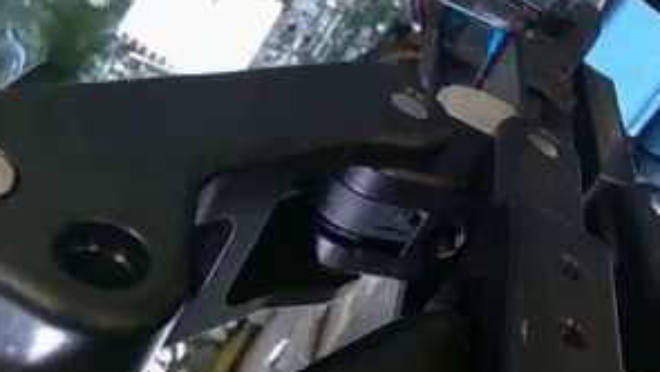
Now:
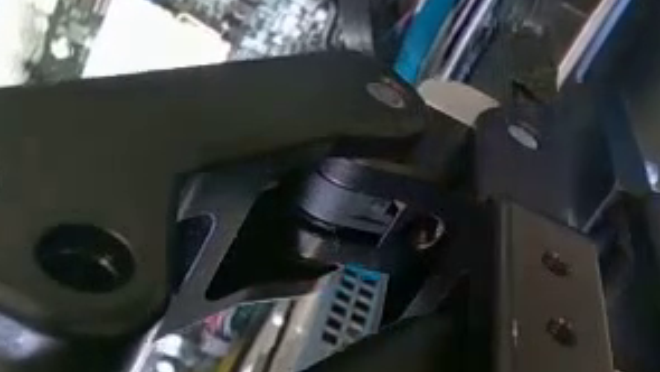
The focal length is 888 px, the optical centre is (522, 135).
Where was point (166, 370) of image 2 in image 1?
[163, 357]
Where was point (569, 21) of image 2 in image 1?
out of view
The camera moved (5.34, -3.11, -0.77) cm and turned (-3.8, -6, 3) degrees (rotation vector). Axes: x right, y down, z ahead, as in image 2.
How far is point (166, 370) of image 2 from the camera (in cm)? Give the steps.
Same point in image 1: (163, 357)
Lens distortion: small
With the camera's turn undone = (163, 357) rotated by (3.8, 6, -3) degrees = (281, 304)
Disparity in x = 281 - 166 = 115 px
Pixels from centre = 281 - 522 = -241 px
Depth = (focal length * move right - pixels from centre * move ahead) / disparity = (888 * 5.34 - (-241) * (-0.77)) / 115 = (4741.92 - 185.57) / 115 = 4556.35 / 115 = 39.6 cm
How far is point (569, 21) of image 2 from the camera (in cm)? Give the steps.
Same point in image 1: out of view, so can't triangulate
Estimated depth ~ 19.2 cm
